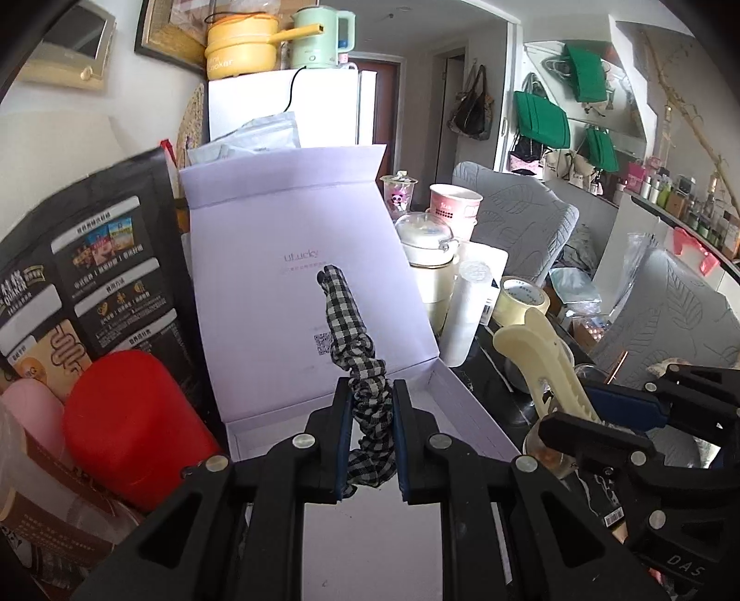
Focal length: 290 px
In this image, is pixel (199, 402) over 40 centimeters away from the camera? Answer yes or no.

No

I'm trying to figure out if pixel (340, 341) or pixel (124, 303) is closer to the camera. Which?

Pixel (340, 341)

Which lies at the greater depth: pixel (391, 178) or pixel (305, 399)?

Pixel (391, 178)

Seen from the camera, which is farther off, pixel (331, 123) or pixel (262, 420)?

Pixel (331, 123)

